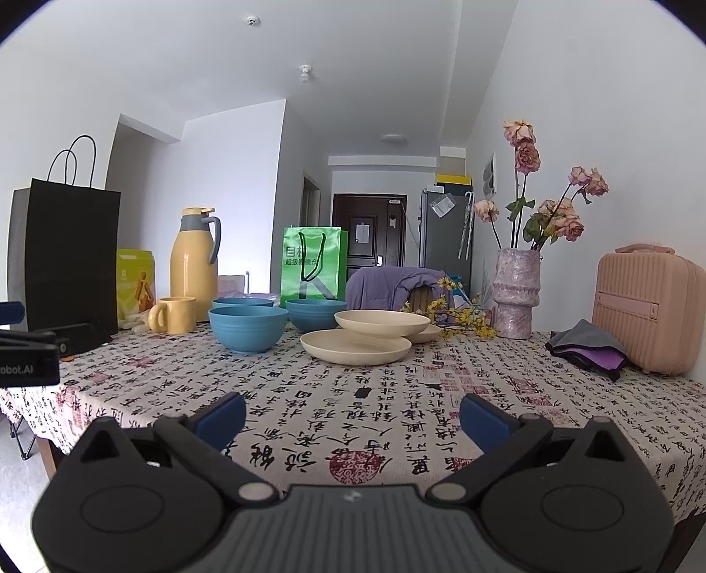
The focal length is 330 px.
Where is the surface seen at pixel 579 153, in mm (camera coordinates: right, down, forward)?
(860, -634, 916)

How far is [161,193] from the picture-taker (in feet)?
10.709

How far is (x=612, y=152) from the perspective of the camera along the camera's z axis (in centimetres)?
68.7

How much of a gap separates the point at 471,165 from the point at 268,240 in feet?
7.783

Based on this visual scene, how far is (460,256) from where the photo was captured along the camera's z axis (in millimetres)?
3331

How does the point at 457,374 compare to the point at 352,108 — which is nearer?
the point at 457,374

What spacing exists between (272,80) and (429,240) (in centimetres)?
235.0

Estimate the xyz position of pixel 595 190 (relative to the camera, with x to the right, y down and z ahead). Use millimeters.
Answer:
(690, -368, 697)

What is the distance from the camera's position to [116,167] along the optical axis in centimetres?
330.2

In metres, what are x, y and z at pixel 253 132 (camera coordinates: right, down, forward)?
(-1.088, -2.012, 3.005)

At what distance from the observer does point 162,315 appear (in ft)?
2.122

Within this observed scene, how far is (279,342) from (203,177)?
3.353m

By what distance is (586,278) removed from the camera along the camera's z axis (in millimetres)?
959

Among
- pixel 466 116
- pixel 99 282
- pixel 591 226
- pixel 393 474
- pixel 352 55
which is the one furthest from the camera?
pixel 466 116

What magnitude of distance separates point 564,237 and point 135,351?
149.6cm

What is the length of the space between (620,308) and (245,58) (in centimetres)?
310.1

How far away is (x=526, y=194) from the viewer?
159.4cm

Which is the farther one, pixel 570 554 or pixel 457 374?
pixel 457 374

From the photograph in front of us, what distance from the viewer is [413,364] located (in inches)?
21.21

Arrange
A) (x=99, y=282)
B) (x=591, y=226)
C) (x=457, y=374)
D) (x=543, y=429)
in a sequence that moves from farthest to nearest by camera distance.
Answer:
(x=591, y=226), (x=99, y=282), (x=457, y=374), (x=543, y=429)

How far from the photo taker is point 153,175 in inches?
128.25

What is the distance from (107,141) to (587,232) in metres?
3.676
